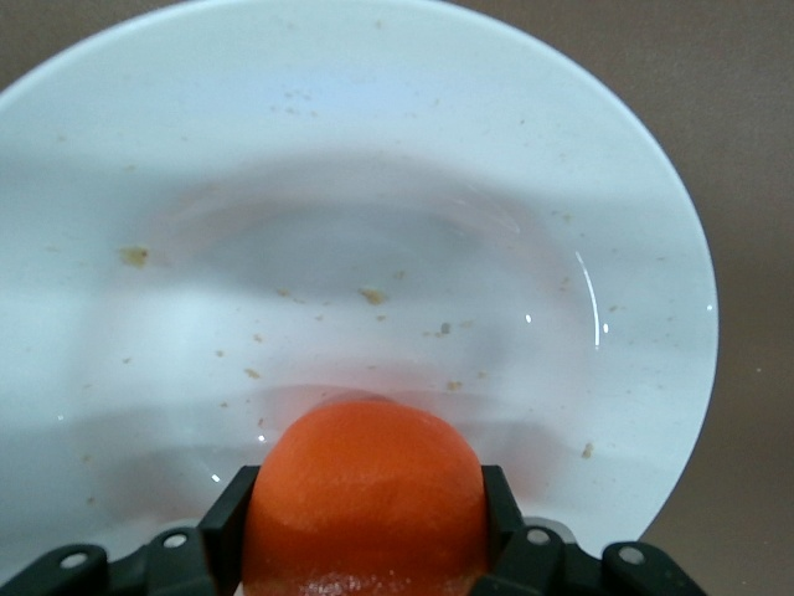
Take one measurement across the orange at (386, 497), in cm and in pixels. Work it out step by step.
True size ≈ 6.3 cm
Opposite edges: (252, 497), (484, 497)
Apparent size = 484 - 252 = 232 px
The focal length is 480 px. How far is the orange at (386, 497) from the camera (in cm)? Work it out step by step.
Depth = focal length * true size / apparent size = 480 * 6.3 / 232 = 13.0 cm
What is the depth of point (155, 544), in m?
0.109
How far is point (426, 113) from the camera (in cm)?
12.5
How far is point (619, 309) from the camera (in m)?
0.153
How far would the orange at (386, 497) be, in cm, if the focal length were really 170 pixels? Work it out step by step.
Depth = focal length * true size / apparent size = 170 * 6.3 / 232 = 4.6 cm
